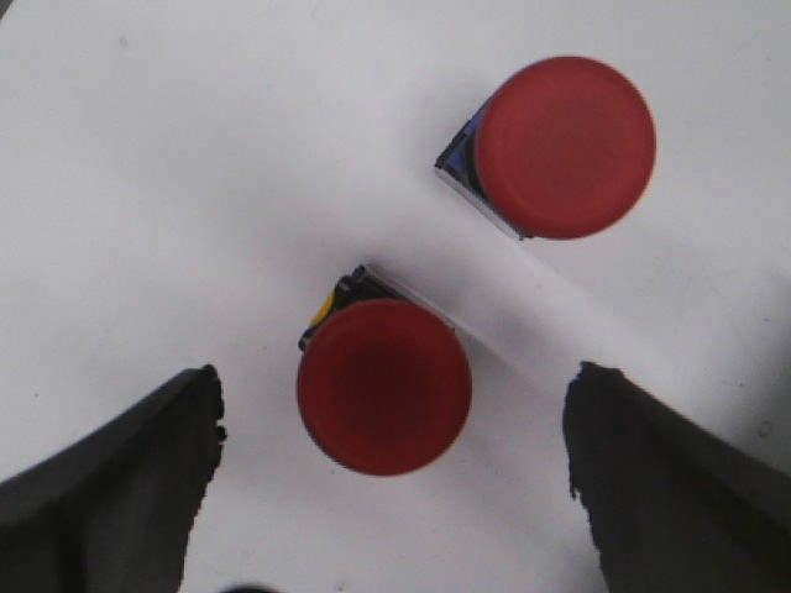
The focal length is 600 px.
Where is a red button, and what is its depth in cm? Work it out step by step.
Position in the image: (383, 379)
Opposite edges: (311, 338), (456, 435)
Apparent size = √((456 − 311)² + (435 − 338)²) = 174 px
True size ≈ 3.8 cm
Distance = focal length × true size / apparent size = 600 × 3.8 / 174 = 13.1 cm
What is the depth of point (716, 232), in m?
0.207
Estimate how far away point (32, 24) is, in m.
0.198
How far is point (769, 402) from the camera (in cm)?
21.2
